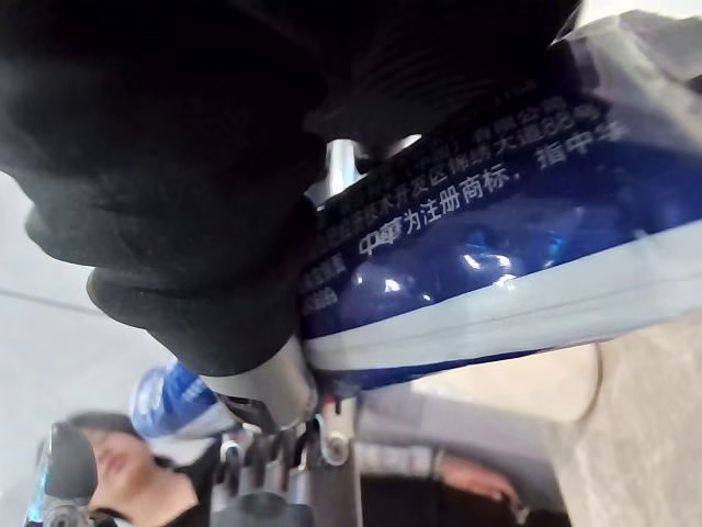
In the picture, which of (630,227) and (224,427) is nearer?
(630,227)

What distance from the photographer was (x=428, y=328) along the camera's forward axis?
76 millimetres

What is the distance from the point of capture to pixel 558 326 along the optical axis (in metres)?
0.071

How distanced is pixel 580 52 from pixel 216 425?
13.1 centimetres

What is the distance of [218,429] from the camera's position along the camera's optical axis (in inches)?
4.06

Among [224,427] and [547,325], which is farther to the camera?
[224,427]

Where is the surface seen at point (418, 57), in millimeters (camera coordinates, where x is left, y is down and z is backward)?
(-16, -45, -67)

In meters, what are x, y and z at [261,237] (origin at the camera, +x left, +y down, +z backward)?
(0.015, -0.007, -0.061)

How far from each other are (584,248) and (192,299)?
78 millimetres

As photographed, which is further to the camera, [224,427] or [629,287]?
[224,427]

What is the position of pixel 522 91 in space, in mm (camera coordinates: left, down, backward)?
(-41, -42, -74)

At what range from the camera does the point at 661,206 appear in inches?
2.42

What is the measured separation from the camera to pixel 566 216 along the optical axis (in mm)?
68

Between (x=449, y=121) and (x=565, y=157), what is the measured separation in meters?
0.027

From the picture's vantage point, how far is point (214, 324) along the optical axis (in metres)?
0.067

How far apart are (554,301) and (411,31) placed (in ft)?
0.197

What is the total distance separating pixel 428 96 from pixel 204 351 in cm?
7.6

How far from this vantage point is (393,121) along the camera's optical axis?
80 millimetres

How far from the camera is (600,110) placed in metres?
0.065

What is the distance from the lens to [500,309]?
0.072 meters
